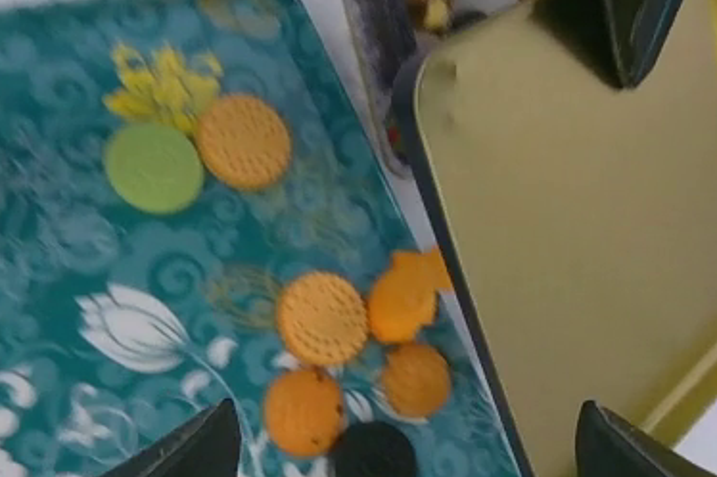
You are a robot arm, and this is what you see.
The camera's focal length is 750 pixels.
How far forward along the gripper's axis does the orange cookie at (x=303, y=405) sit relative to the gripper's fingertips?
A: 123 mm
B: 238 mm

A

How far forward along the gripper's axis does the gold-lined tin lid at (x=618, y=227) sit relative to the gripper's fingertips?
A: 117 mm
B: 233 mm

A

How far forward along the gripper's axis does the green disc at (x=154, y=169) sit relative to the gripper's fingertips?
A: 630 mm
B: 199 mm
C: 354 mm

B

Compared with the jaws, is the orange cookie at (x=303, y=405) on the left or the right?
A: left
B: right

A

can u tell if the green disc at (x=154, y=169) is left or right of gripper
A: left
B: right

A

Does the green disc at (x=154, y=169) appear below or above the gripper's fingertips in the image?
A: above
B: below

A

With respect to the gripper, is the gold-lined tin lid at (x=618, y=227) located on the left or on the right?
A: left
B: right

B

